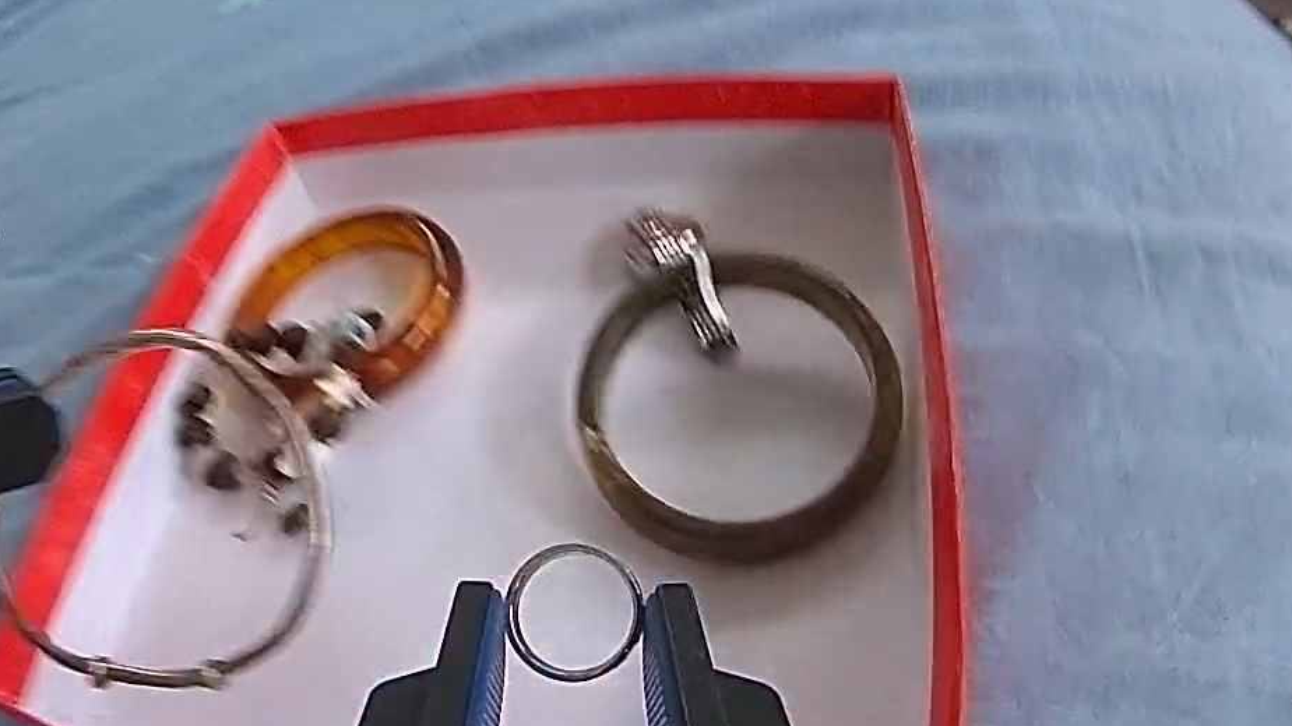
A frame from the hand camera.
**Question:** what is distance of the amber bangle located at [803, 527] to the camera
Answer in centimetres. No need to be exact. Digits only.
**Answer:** 18

